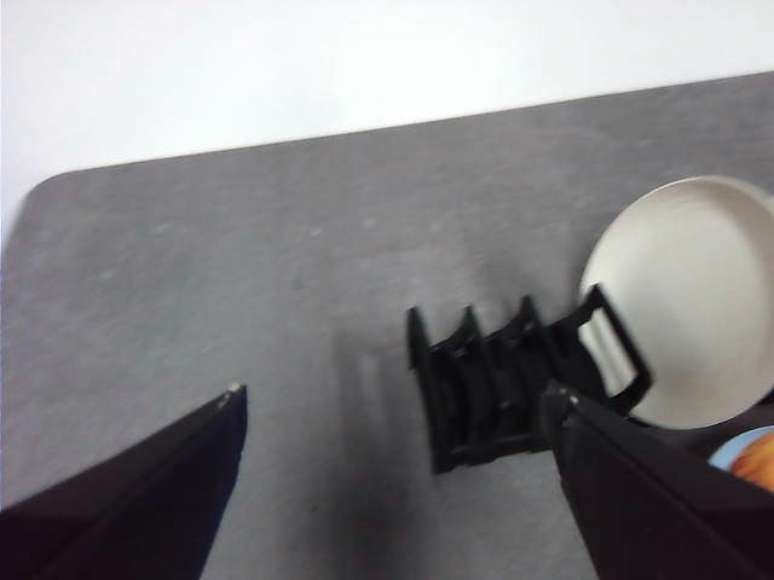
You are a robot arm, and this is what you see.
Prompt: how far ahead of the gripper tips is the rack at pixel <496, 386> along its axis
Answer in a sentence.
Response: The axial distance from the jaws to the rack at pixel <496, 386> is 12.3 inches.

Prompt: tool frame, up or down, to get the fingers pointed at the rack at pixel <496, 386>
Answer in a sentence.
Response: To aim directly at the rack at pixel <496, 386>, the end effector must shift, in its own frame, down.

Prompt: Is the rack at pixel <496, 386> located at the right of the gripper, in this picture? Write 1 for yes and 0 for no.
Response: 1

